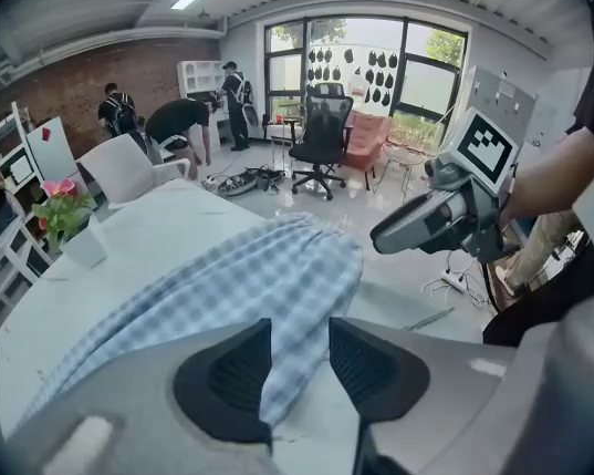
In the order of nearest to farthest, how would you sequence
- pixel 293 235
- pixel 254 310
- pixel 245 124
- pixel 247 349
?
pixel 247 349
pixel 254 310
pixel 293 235
pixel 245 124

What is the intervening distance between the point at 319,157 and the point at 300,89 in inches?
93.41

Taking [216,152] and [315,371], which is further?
[216,152]

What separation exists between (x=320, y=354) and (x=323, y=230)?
0.516 ft

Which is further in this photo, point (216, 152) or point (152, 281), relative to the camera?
point (216, 152)

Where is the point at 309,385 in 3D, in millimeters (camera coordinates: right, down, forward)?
(10, 121, 110)

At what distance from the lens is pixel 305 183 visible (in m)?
2.002

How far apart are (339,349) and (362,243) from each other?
134.0 cm

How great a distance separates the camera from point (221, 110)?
304.5cm

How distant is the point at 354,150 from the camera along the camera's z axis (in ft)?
5.906

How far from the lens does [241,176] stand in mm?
1772

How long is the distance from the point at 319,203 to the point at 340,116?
0.965m

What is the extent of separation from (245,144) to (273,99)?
1.239 meters

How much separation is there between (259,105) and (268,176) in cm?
247.5

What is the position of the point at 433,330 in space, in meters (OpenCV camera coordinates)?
(0.153, 0.105, 0.143)

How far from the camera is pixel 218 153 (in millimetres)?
2922

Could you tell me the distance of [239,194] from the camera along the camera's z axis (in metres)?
1.783

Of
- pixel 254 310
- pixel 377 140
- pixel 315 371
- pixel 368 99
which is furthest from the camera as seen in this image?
pixel 368 99

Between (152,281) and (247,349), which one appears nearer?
(247,349)

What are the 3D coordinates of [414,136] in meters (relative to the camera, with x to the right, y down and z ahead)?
(1.917, -1.649, 2.147)

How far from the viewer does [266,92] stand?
113.67 inches

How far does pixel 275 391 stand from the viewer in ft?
0.344

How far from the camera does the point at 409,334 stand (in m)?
0.074
